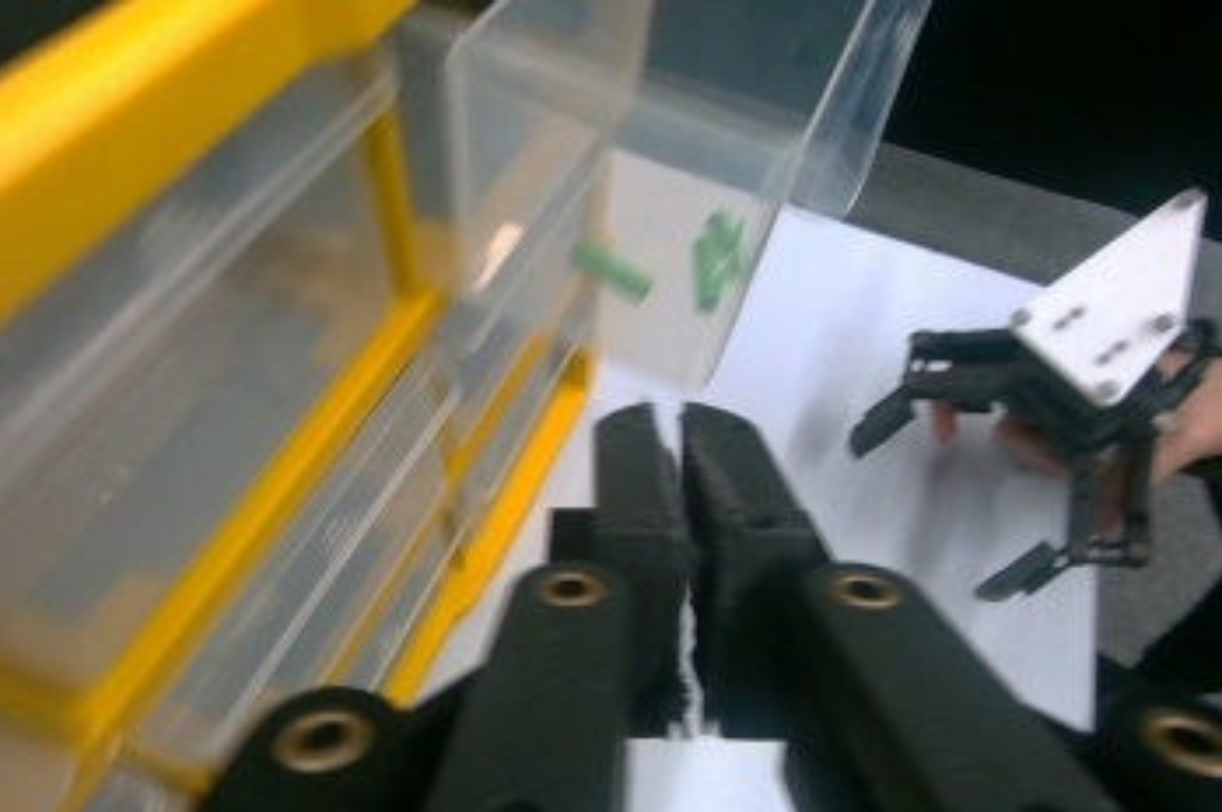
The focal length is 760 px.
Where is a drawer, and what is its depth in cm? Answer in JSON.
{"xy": [330, 572], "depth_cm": 19.2}
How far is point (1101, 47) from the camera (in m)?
1.106
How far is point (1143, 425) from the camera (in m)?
0.320
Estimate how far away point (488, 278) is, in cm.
19.0
